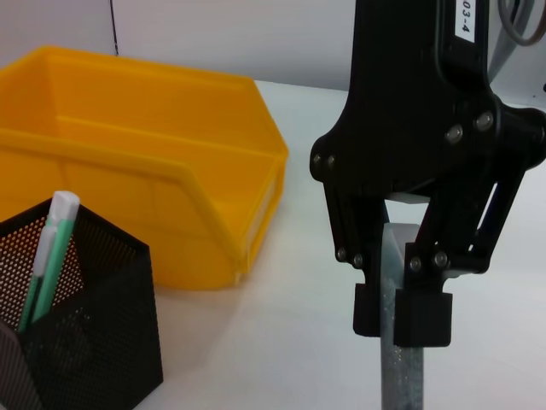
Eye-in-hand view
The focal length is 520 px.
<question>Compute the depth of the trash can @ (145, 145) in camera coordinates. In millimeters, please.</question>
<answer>455mm</answer>
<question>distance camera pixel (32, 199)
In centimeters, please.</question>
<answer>35.9cm</answer>
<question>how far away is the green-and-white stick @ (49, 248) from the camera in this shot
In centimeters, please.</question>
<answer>27.6cm</answer>
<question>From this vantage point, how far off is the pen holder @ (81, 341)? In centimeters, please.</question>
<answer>24.4cm</answer>
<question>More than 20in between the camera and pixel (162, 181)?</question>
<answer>no</answer>
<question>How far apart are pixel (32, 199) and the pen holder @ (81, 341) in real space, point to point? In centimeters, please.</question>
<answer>15.3cm</answer>
